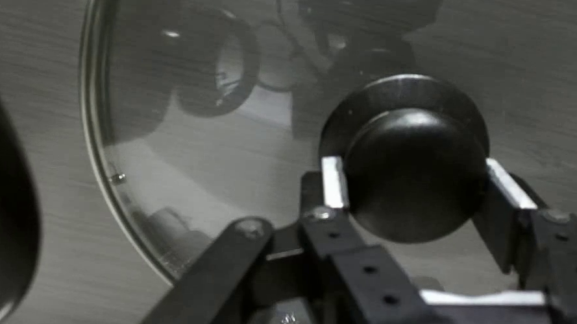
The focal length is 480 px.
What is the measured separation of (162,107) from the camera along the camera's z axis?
203 mm

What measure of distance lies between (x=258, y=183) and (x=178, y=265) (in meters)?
0.060

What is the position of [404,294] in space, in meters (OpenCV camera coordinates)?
(0.022, 0.025, 0.090)

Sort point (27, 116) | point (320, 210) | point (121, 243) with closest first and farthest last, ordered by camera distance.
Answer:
point (320, 210), point (27, 116), point (121, 243)

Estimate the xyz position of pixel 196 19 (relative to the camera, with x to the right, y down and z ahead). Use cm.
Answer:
(-3.6, -5.6, 18.6)

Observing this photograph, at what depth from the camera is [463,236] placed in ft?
0.725

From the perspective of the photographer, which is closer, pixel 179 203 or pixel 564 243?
pixel 564 243

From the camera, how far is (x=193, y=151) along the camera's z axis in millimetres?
212

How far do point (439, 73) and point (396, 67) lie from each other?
0.058 ft

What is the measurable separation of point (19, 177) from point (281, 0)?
11.6cm

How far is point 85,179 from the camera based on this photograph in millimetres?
222

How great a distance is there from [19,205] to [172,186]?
12.1cm

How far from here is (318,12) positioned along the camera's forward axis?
0.181 m

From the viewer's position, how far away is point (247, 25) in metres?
0.185

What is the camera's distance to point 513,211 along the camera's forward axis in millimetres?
132

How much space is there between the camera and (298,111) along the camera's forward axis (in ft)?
0.655

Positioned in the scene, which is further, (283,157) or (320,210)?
(283,157)

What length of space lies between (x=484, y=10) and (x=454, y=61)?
0.022m

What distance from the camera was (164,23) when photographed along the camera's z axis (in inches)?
7.38

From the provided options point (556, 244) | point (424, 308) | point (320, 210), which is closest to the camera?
point (424, 308)

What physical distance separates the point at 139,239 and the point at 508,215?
164 mm

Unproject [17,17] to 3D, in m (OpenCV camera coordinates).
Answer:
(-0.105, -0.057, 0.191)

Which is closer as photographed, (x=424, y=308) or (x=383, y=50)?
(x=424, y=308)
